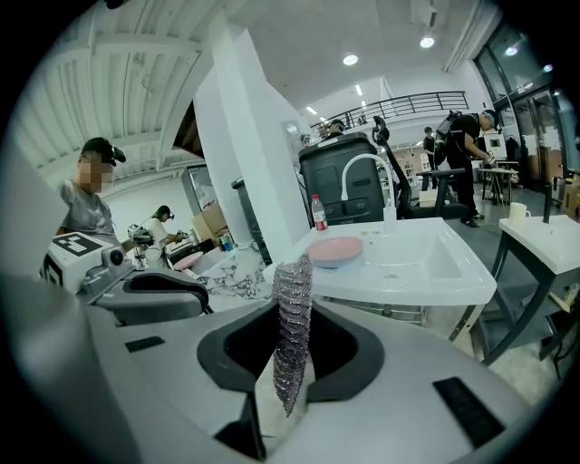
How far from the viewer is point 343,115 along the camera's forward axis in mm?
4861

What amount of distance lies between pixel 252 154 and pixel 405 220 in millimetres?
858

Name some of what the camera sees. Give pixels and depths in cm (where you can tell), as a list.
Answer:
- plate (335, 250): 61.2 cm
- sink (434, 266)
- red-capped bottle (318, 213): 71.3 cm
- curved faucet (391, 214): 52.5 cm

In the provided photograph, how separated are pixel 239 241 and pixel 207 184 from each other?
52.12 inches

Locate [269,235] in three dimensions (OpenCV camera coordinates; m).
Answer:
(-0.138, 0.018, 0.832)

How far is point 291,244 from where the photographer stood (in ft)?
2.500

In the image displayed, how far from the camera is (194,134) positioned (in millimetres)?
1937

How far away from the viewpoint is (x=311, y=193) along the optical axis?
103.1 cm

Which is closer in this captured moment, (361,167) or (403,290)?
(403,290)

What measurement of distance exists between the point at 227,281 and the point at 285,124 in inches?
92.97

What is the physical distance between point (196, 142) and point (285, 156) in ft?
9.152

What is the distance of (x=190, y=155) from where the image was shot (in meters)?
2.489

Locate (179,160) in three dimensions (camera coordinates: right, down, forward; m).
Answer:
(-2.674, -1.706, 2.492)

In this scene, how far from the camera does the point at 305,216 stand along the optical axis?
0.886 metres

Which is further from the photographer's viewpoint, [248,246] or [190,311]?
[248,246]

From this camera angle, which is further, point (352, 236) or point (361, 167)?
point (361, 167)

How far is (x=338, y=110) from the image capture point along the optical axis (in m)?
4.814

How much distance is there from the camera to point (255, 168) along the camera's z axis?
685 millimetres
